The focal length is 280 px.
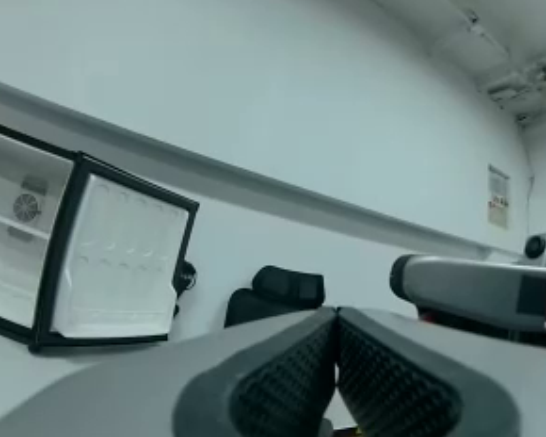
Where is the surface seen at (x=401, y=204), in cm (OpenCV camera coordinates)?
(81.1, -7.3, 168.4)

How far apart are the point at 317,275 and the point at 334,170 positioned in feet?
1.883

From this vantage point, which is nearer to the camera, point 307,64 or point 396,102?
point 307,64

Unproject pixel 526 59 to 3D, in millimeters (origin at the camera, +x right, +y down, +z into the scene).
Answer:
(2274, -1393, 1685)

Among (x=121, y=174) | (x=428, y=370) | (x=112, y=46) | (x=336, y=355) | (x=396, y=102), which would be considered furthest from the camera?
(x=396, y=102)

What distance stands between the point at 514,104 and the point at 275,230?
288.0 cm

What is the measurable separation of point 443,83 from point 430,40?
411 millimetres

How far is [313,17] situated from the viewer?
4.942ft

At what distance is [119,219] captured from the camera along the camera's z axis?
750mm

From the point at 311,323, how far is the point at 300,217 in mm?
1428

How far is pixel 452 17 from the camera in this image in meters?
1.580

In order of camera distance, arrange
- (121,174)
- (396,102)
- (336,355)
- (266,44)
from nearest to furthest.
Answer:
1. (336,355)
2. (121,174)
3. (266,44)
4. (396,102)

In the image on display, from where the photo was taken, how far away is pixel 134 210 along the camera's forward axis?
78.5cm

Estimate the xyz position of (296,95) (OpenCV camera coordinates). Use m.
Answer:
(0.114, -0.672, 1.460)

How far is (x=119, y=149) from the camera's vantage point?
1254mm

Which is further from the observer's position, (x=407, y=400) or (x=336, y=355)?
(x=336, y=355)

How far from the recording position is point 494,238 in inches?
80.61

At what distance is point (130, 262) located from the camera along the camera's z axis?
31.22 inches

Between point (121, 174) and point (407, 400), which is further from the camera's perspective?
point (121, 174)

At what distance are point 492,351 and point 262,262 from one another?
140.7 cm

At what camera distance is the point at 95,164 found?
0.661 metres

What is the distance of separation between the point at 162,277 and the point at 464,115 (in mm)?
2472

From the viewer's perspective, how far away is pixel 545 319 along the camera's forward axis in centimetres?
9.2
